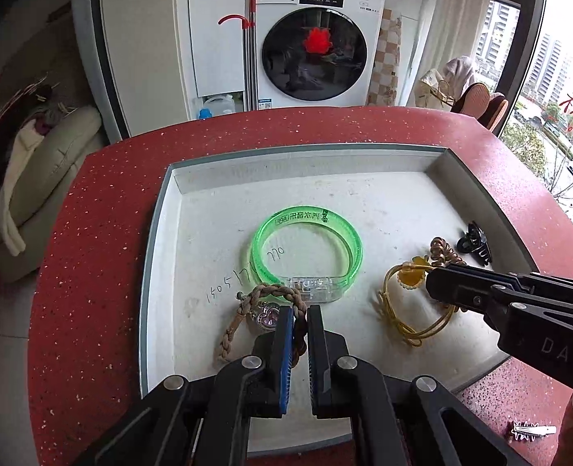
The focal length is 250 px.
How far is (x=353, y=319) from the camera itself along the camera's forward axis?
14.9 centimetres

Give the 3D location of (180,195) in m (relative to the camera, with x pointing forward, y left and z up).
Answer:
(0.216, 0.098, 0.035)

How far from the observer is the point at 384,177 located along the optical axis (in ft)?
0.794

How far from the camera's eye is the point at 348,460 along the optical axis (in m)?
0.096

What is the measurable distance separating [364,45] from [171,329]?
1317 millimetres

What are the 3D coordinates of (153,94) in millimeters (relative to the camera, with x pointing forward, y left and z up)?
(721, 484, 503)

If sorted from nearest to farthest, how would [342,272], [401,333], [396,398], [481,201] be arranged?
[396,398]
[401,333]
[342,272]
[481,201]

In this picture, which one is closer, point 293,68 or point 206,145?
point 206,145

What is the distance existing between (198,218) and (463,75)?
3.593ft

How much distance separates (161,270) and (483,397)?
24.5 centimetres

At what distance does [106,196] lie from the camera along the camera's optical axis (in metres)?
0.233

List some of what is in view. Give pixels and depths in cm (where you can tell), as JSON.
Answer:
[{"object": "white washer", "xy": [313, 41], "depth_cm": 89.4}, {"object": "jug", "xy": [216, 106], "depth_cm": 109.6}, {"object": "cream sofa", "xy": [41, 182]}, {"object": "braided bracelet", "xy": [232, 329]}, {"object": "red-handled mop", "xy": [249, 46], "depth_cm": 74.6}]

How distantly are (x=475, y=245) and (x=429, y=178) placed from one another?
10.5 cm

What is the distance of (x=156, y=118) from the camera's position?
800 millimetres

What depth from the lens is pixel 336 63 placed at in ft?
3.251

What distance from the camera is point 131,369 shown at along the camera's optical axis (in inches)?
5.03

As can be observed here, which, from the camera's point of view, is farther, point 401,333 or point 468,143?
point 468,143

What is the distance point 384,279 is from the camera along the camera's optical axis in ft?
0.549
